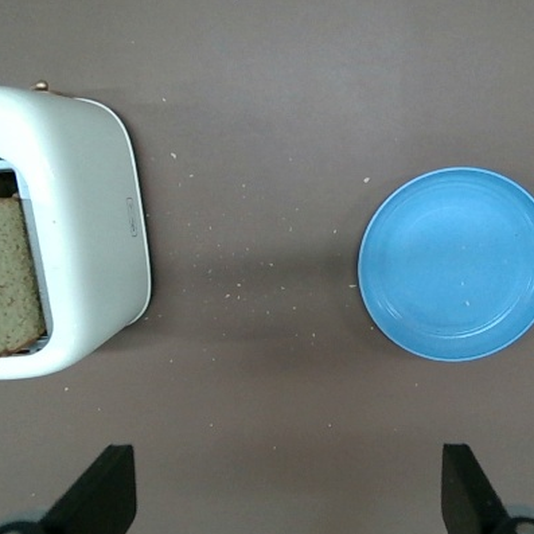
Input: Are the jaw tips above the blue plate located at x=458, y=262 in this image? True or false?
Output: false
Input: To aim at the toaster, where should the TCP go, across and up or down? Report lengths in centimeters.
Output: 18.6 centimeters left / 12.2 centimeters up
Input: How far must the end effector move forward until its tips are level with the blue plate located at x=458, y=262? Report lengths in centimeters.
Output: 37.9 centimeters
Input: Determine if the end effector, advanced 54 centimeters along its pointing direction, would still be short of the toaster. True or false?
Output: false
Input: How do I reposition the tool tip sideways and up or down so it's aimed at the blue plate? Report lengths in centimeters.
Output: 14.9 centimeters right / 2.5 centimeters up
